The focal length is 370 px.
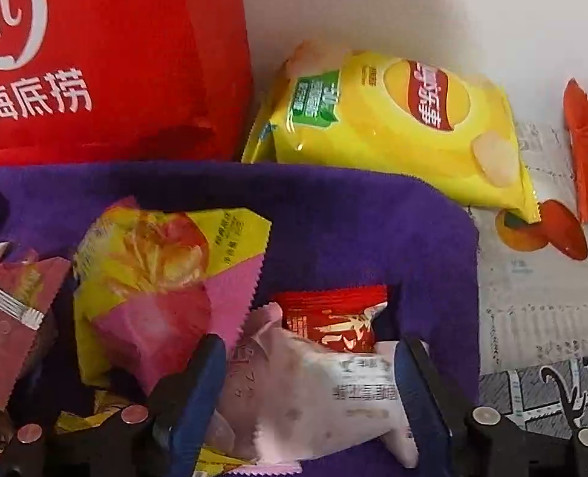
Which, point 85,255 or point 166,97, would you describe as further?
point 166,97

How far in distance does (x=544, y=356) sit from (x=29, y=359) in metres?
0.269

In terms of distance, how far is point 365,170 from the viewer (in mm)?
195

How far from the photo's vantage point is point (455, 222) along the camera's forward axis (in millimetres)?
180

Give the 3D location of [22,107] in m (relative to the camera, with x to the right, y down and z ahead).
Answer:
(-0.162, -0.078, 0.168)

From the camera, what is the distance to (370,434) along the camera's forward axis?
12.2cm

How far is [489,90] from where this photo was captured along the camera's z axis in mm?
229

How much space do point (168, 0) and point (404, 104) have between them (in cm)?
14.8

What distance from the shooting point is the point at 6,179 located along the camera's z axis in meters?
0.210

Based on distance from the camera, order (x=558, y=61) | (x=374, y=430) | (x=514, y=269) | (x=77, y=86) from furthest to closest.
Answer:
1. (x=558, y=61)
2. (x=514, y=269)
3. (x=77, y=86)
4. (x=374, y=430)

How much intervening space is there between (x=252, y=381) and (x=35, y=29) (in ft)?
0.627

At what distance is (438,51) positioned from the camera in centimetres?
24.9

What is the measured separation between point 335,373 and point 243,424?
4.1cm

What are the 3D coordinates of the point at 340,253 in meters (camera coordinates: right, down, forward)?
(0.024, 0.008, 0.194)

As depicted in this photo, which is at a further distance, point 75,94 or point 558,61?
point 558,61

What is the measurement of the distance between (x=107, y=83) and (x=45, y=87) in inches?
1.73

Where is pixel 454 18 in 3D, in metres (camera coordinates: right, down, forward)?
(0.117, -0.166, 0.224)

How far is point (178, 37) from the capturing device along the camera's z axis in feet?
0.448

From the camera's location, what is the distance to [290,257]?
19.6cm

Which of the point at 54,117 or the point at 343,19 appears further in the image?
the point at 343,19

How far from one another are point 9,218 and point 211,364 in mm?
231

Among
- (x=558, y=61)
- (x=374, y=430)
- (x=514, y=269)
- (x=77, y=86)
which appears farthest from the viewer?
(x=558, y=61)

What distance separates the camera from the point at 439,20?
0.228 m
